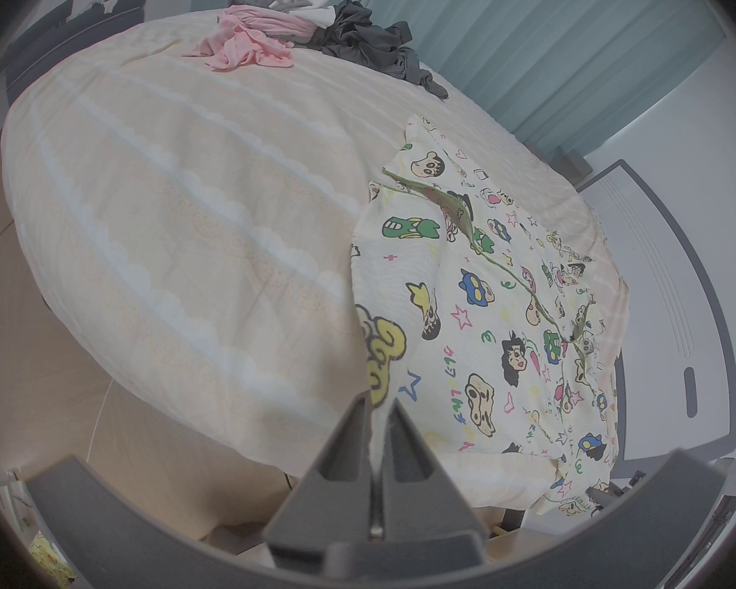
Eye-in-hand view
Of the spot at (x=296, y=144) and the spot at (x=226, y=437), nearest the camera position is the spot at (x=226, y=437).
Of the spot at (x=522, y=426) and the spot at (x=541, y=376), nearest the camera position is the spot at (x=522, y=426).
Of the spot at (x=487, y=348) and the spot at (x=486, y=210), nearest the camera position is the spot at (x=487, y=348).
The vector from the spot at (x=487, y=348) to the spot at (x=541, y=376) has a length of 0.123 m.
